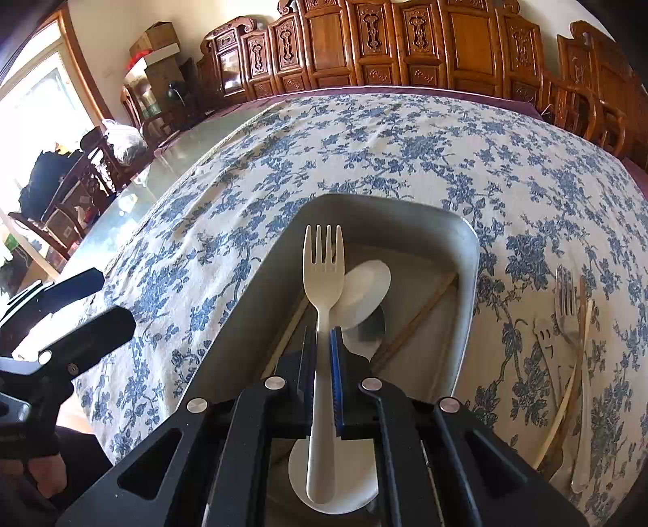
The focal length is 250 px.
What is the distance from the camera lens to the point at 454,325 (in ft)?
0.500

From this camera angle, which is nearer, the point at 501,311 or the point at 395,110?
the point at 501,311

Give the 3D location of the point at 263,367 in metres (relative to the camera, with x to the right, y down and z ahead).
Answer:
(-0.041, 0.066, 0.163)

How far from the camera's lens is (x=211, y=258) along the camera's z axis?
0.250m

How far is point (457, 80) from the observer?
732mm

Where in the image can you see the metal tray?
(466, 284)

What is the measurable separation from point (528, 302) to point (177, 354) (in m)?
0.296

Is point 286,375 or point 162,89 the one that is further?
point 162,89

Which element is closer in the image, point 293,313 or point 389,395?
point 389,395

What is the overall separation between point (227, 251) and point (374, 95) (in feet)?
1.674

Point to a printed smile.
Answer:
(545, 341)

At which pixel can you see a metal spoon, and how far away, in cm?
(371, 328), 15.2 cm

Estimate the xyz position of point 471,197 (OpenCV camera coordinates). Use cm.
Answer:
(15.6, -8.0, 22.0)

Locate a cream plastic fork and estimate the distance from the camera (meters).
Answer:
(324, 287), 0.145 meters

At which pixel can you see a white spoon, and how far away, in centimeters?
(367,284), 15.2 centimeters

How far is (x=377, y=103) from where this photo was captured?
422mm

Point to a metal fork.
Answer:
[567, 304]

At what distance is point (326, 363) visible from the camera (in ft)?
0.349

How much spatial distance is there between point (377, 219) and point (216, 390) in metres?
0.159

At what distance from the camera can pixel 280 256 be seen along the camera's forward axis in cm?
16.2

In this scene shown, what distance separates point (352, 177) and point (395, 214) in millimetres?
132

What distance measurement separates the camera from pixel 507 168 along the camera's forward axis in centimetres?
23.6

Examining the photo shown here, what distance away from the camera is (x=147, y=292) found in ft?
0.814
